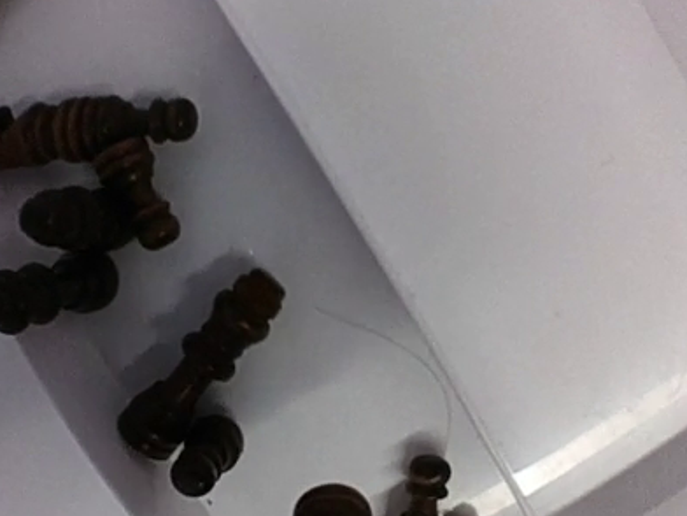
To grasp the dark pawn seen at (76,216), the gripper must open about 1.4cm.
